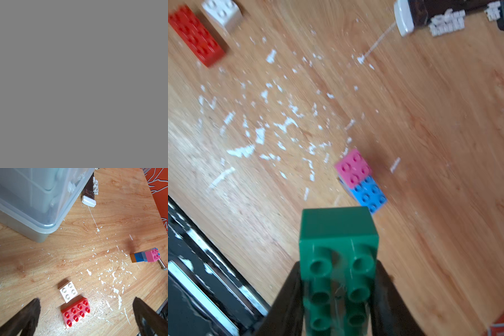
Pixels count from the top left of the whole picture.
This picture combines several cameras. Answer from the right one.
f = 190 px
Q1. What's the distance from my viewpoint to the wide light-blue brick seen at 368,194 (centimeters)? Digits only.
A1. 23.6

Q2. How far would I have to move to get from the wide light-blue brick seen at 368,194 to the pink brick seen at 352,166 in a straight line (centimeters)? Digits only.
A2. 4.2

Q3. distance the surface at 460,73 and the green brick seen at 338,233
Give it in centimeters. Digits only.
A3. 38.9

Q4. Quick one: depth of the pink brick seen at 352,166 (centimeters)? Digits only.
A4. 22.1

